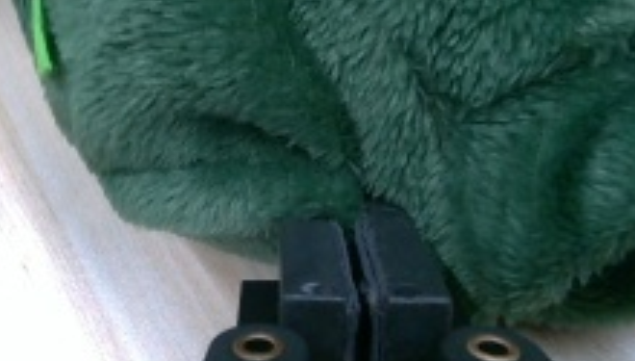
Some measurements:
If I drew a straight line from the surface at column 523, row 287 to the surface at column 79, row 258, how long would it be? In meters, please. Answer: 0.094 meters
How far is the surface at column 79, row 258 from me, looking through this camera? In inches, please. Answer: 5.4 inches
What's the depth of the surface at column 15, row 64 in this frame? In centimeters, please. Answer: 16.8 centimeters
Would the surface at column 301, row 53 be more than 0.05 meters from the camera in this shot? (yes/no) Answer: yes
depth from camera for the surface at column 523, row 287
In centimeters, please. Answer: 10.4 centimeters
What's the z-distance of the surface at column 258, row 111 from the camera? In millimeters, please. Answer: 100 millimeters
